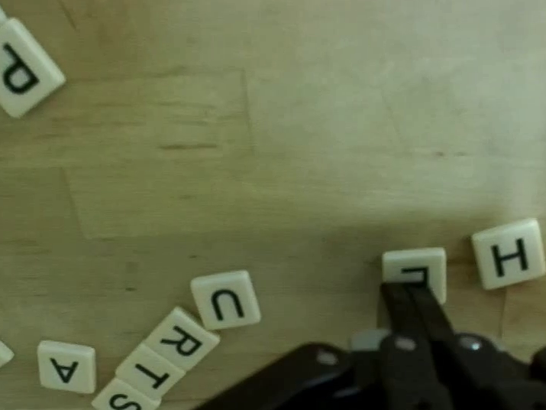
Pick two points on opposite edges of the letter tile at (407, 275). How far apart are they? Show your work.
Real span ≈ 1.9 cm
Edges: (382, 275), (447, 275)
Span in the image = 447 - 382 = 65 px
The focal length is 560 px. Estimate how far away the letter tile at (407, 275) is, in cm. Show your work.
Distance from the camera = focal length · real span / span in the image = 560 · 1.9 / 65 = 16.4 cm
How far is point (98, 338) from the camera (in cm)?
19.3
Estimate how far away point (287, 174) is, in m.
0.159
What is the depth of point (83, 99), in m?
0.151
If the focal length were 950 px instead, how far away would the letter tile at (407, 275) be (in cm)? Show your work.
Distance from the camera = focal length · real span / span in the image = 950 · 1.9 / 65 = 27.8 cm
